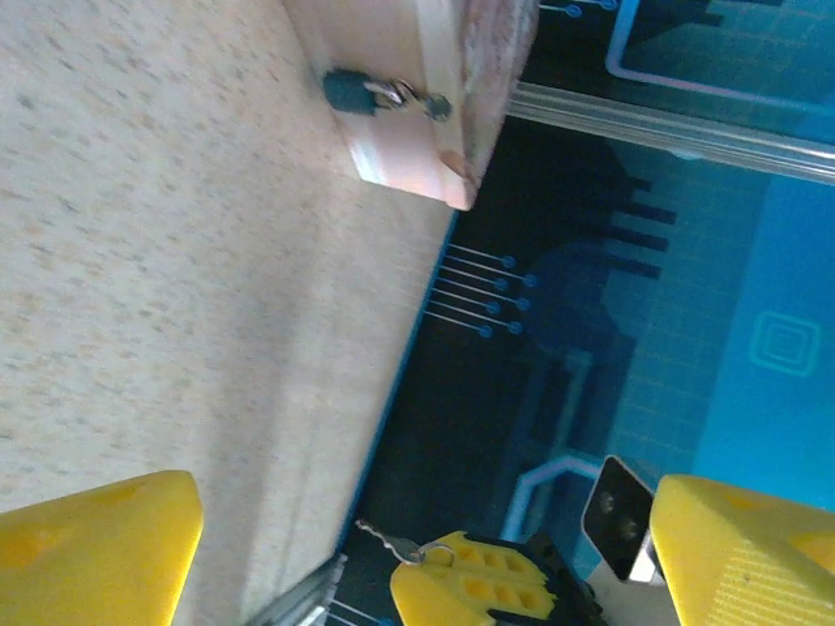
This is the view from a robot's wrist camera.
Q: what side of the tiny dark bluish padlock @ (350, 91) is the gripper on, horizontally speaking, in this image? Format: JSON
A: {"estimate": "right"}
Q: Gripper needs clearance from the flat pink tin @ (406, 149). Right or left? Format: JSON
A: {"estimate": "right"}
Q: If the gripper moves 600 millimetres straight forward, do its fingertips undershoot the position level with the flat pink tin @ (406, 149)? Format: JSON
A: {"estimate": false}
